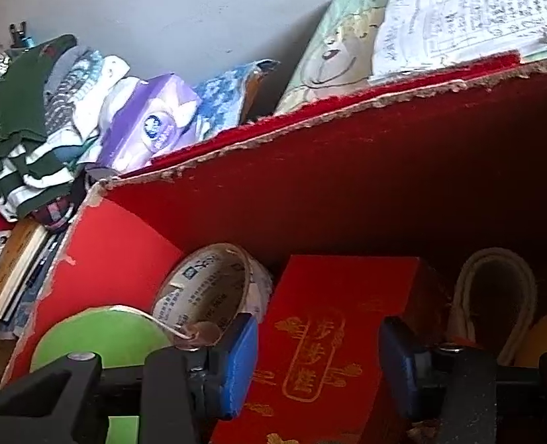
<question>Which of the tissue pack near (x=151, y=121) and pixel (x=333, y=100) is at the greater distance from the camera? Answer in JSON.</question>
<answer>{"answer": "tissue pack near (x=151, y=121)"}</answer>
<question>the depth at the cartoon-print bedspread near (x=337, y=58), in inches? Answer in JSON.</question>
<answer>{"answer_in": 18.8}</answer>
<question>Tell me the distance between the tissue pack near (x=151, y=121) and the cartoon-print bedspread near (x=337, y=58). Answer in inches. Answer in JSON.</question>
<answer>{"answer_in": 9.9}</answer>
<question>Is it the case that pixel (x=121, y=394) lies farther from the camera than pixel (x=546, y=170)? Answer in JSON.</question>
<answer>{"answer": false}</answer>
<question>Quick one: pixel (x=400, y=12) or the red box near (x=483, y=184), which is farther out from the camera? Answer in JSON.</question>
<answer>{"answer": "pixel (x=400, y=12)"}</answer>
<question>By what amount is pixel (x=277, y=44) deeper than pixel (x=364, y=307), in inches? Answer in JSON.</question>
<answer>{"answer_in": 18.5}</answer>
<question>Is it more than 2.1 inches from the camera to pixel (x=401, y=347)? Answer in JSON.</question>
<answer>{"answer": true}</answer>
